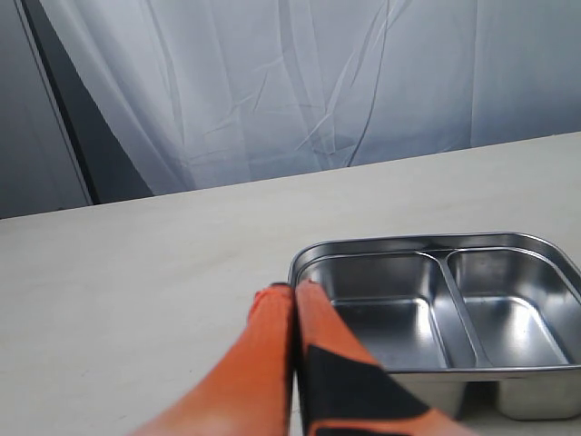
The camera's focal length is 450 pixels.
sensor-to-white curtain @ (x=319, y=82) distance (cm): 74.7
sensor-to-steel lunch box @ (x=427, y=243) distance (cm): 40.2
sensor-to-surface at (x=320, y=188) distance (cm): 66.1
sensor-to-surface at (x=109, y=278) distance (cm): 51.2
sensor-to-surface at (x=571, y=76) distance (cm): 79.2
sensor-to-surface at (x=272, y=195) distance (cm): 65.7
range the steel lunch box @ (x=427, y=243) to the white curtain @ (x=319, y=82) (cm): 42.4
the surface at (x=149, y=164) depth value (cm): 81.2
